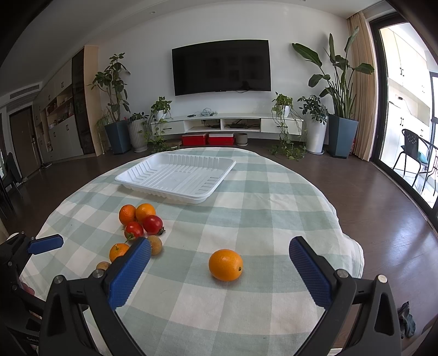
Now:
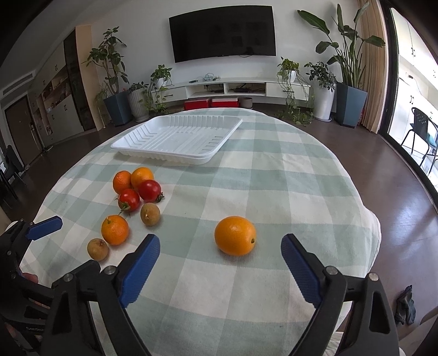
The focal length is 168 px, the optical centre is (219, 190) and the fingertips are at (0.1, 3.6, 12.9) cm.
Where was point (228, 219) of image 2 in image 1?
[219, 251]
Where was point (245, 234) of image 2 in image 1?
[233, 263]
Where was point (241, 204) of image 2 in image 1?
[231, 239]
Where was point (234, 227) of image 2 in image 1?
[224, 258]
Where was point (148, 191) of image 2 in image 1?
[151, 225]
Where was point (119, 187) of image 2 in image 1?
[125, 219]
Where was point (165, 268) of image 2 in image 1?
[165, 290]
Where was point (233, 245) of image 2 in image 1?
[223, 272]
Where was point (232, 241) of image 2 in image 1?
[222, 269]
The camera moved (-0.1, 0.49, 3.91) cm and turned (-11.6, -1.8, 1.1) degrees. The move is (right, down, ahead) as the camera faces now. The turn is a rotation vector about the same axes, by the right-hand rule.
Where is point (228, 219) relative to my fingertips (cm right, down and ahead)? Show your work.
Match in image 1: (219, 251)
Lens distortion: small
Without the rotation = (219, 251) rotated by (11.6, 1.8, -1.1) degrees = (225, 215)
Shift in y = 215 - 219 = -4 px, too small to triangulate
Depth by eye ≈ 15.7 cm
Right of the camera = (x - centre x) × depth / focal length = (228 - 219) × 15.7 / 168 = 0.8 cm
Down from the camera = (y - centre y) × depth / focal length = (219 - 190) × 15.7 / 168 = 2.7 cm
Offset = (right, down, depth) - fingertips = (0.8, 2.7, 15.7) - (0.1, 3.6, 12.9) = (0.7, -0.9, 2.8) cm
If I closed now, would that point be between the fingertips? no
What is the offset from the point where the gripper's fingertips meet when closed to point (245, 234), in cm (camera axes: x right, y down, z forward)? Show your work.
Match in image 1: (233, 263)
Lens distortion: small
Without the rotation = (233, 263) rotated by (11.6, 1.8, -1.1) degrees = (238, 225)
Shift in y = 225 - 234 = -9 px, too small to triangulate
Depth by eye ≈ 14.4 cm
Right of the camera = (x - centre x) × depth / focal length = (245 - 219) × 14.4 / 168 = 2.2 cm
Down from the camera = (y - centre y) × depth / focal length = (234 - 190) × 14.4 / 168 = 3.8 cm
Offset = (right, down, depth) - fingertips = (2.2, 3.8, 14.4) - (0.1, 3.6, 12.9) = (2.1, 0.2, 1.5) cm
If I closed now, would that point be between the fingertips? maybe
